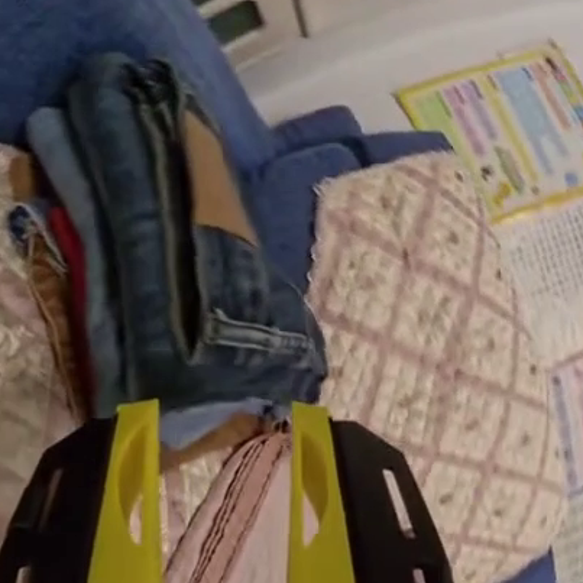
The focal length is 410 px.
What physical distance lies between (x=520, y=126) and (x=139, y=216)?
1443mm

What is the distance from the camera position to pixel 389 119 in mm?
1335

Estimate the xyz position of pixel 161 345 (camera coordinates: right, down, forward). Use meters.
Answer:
(-0.091, 0.035, 0.276)

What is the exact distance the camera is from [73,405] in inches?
12.09

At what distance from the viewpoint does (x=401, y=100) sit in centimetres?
133.2

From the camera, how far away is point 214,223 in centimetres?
30.1

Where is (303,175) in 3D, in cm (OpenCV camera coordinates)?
(2.7, -23.6, 83.6)

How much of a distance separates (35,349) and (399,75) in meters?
1.435

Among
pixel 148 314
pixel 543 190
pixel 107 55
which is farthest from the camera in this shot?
pixel 543 190

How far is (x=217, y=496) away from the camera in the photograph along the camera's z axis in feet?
1.523

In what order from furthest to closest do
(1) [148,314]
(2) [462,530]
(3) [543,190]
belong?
(3) [543,190] > (2) [462,530] > (1) [148,314]

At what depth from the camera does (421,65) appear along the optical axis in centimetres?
132.7

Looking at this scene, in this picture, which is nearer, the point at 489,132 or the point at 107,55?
the point at 107,55

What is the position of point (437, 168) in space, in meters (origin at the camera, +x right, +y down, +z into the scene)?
(0.331, -0.290, 0.911)

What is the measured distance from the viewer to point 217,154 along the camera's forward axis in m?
0.350

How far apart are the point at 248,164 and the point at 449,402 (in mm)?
631

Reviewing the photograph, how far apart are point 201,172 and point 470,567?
3.312ft

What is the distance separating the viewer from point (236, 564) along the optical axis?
42.3cm

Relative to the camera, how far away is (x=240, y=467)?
21.81 inches

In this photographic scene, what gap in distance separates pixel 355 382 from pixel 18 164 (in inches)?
25.93

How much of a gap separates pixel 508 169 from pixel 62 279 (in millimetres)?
1391

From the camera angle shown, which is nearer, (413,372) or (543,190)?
(413,372)
